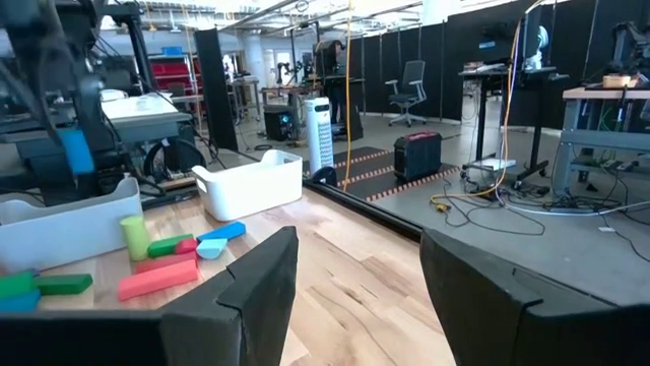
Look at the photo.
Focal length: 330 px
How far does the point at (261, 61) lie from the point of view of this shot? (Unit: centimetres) Roughly 516.9 cm.
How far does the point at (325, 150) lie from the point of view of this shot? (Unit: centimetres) Roughly 229.8 cm.
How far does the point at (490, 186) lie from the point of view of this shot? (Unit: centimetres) Roughly 303.8 cm.
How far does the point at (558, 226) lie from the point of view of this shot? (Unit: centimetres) Roughly 233.1 cm.
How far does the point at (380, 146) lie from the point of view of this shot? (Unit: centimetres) Roughly 478.5 cm.
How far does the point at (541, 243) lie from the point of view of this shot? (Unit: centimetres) Roughly 212.7 cm.
